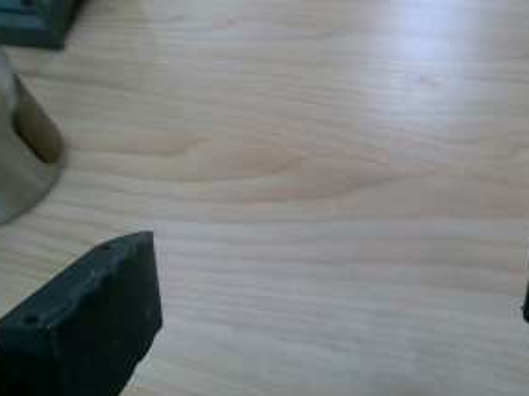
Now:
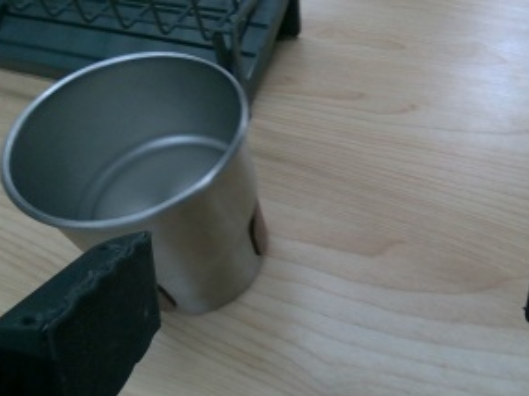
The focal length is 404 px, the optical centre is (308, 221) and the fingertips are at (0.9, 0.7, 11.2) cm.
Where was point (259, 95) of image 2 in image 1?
[75, 26]
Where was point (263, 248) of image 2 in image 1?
[54, 159]
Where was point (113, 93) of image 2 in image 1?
out of view
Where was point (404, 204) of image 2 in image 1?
[210, 107]
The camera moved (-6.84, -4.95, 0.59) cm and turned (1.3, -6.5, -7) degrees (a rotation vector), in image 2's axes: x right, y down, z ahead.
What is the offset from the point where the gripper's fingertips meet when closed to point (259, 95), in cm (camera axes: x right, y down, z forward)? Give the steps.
Match in image 1: (75, 26)
Lens distortion: small
Without the rotation = (75, 26) rotated by (-1.3, 6.5, 7) degrees = (157, 25)
Disparity in x = 157 - 259 = -102 px
Pixels from centre = 157 - 308 = -151 px
Depth = (focal length * move right - pixels from centre * move ahead) / disparity = (404 * (-6.84) - (-151) * 0.59) / (-102) = (-2763.36 - (-89.09)) / (-102) = -2674.27 / (-102) = 26.2 cm
Right of the camera = (x - centre x) * depth / focal length = (259 - 308) * 26.2 / 404 = -3.2 cm
Down from the camera = (y - centre y) * depth / focal length = (95 - 221) * 26.2 / 404 = -8.2 cm
From the fingertips = (right, down, depth) - fingertips = (-3.2, -8.2, 26.2) - (0.9, 0.7, 11.2) = (-4.1, -8.9, 15.0) cm
Between the fingers? no
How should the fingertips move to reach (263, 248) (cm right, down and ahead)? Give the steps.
Match in image 1: (54, 159)
Lens distortion: small
Without the rotation = (54, 159) rotated by (-1.3, 6.5, 7) degrees = (123, 146)
Disparity in x = 123 - 263 = -140 px
Pixels from centre = 123 - 308 = -185 px
Depth = (focal length * move right - pixels from centre * move ahead) / disparity = (404 * (-6.84) - (-185) * 0.59) / (-140) = (-2763.36 - (-109.15)) / (-140) = -2654.21 / (-140) = 19.0 cm
Right of the camera = (x - centre x) * depth / focal length = (263 - 308) * 19.0 / 404 = -2.1 cm
Down from the camera = (y - centre y) * depth / focal length = (248 - 221) * 19.0 / 404 = 1.3 cm
From the fingertips = (right, down, depth) - fingertips = (-2.1, 1.3, 19.0) - (0.9, 0.7, 11.2) = (-3.0, 0.6, 7.8) cm
Between the fingers? no
